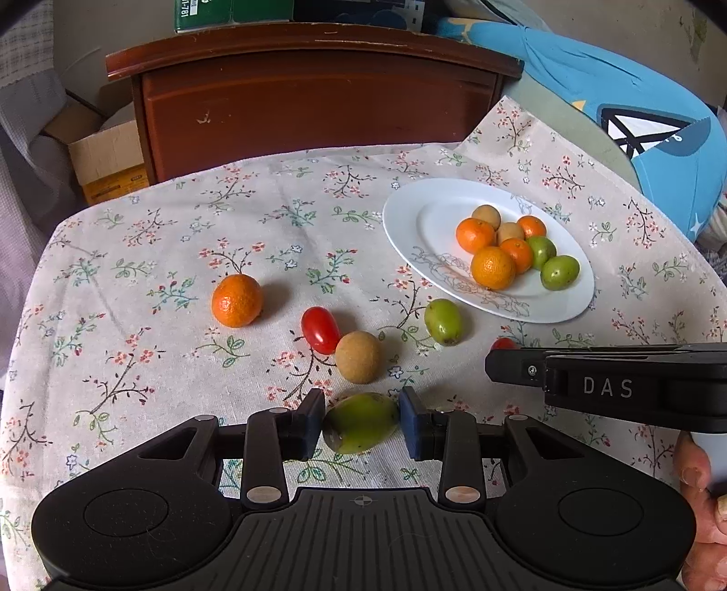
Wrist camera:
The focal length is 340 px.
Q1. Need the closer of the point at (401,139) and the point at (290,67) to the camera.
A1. point at (290,67)

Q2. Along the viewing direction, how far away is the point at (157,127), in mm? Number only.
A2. 265

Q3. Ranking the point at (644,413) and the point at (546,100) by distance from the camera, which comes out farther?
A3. point at (546,100)

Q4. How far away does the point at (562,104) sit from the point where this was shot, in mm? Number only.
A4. 310

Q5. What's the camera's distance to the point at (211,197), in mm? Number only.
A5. 304

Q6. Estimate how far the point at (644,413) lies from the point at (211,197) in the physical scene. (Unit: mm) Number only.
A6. 364

